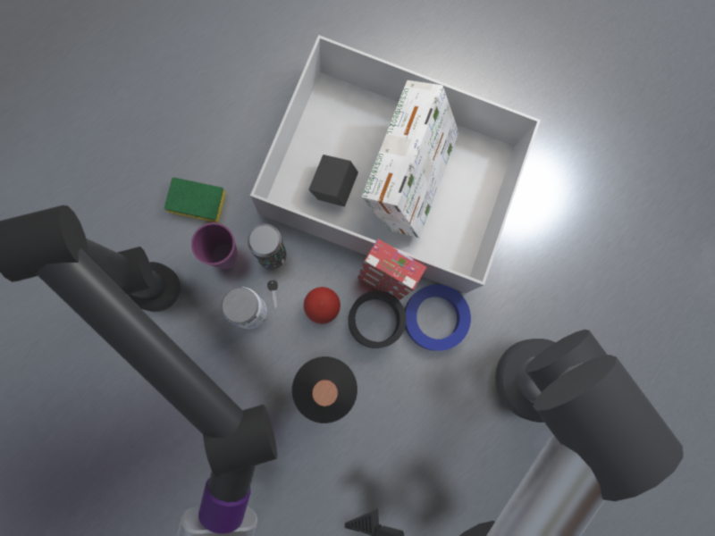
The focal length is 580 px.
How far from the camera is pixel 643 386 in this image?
103.3 centimetres

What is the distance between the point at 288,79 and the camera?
1.083 metres

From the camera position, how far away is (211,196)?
1.015 metres

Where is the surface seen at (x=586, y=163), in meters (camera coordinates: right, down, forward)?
(0.434, -0.197, 1.093)

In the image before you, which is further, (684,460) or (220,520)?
(684,460)

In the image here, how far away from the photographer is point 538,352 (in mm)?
996

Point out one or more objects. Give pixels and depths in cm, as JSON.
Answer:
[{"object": "can", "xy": [267, 246], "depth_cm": 89.7}, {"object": "block", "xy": [333, 180], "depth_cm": 99.7}]

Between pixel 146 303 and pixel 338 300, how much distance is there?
0.322 meters

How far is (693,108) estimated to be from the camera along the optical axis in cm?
112.4

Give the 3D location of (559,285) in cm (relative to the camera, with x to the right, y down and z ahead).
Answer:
(36.7, 3.2, 105.3)

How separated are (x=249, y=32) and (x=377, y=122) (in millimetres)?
298

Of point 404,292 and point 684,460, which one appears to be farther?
point 684,460

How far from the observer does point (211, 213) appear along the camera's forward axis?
1.010 meters

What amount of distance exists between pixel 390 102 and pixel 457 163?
0.171 m

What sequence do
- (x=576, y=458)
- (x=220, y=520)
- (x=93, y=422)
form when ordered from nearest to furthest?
(x=576, y=458) → (x=220, y=520) → (x=93, y=422)

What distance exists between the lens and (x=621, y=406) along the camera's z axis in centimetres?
60.5

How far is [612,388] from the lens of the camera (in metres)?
0.607

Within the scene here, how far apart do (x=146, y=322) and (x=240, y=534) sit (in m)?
0.291
